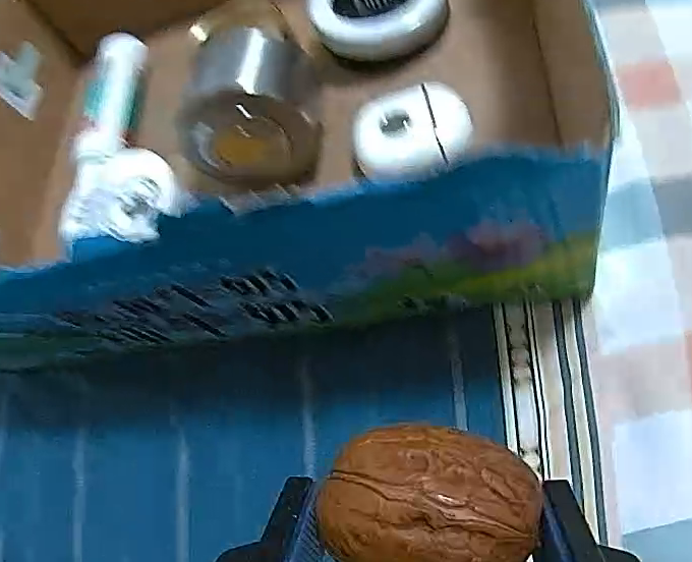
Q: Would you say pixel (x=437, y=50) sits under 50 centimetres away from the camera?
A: Yes
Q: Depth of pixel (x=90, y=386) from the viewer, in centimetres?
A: Approx. 32 centimetres
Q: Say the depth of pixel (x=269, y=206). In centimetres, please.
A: Approx. 18 centimetres
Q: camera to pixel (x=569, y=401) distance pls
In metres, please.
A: Approx. 0.24 metres
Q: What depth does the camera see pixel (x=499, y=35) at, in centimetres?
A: Approx. 33 centimetres
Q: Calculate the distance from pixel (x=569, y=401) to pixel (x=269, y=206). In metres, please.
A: Approx. 0.15 metres
